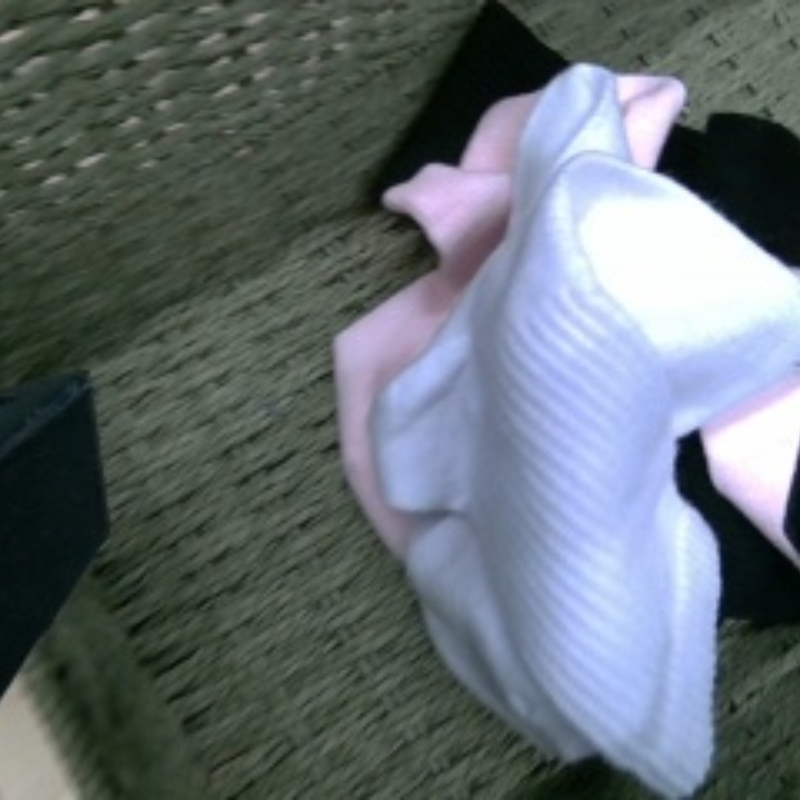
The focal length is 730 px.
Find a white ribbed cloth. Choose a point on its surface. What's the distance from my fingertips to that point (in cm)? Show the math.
Where the fingertips would meet: pixel (464, 413), depth: about 11.2 cm
White ribbed cloth: pixel (628, 321), depth: about 14.3 cm
Ahead = object depth - fingertip depth = 14.3 - 11.2 = 3.1 cm
Right of the fingertips: about 3.5 cm
Down from the fingertips: about -1.8 cm
Total distance = sqrt(ahead^2 + right^2 + down^2) = sqrt(3.1^2 + 3.5^2 + (-1.8)^2) = 5.0 cm
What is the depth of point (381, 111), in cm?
23.1
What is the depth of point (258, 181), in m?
0.225
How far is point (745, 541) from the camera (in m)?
0.189
